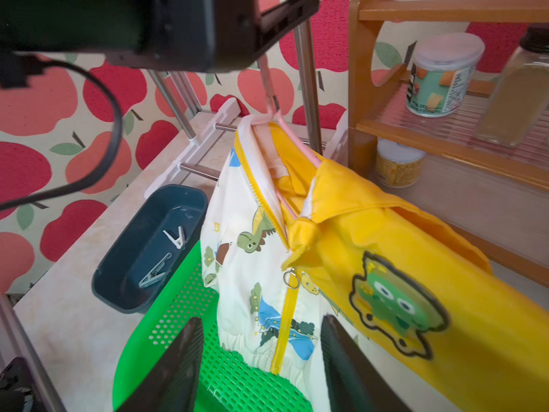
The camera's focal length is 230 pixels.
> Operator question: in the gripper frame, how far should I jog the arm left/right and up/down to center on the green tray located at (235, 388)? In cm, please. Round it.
left 3; down 28
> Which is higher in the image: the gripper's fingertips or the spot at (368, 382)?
the gripper's fingertips
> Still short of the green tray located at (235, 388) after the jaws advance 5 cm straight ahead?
yes
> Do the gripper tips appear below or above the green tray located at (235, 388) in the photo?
above
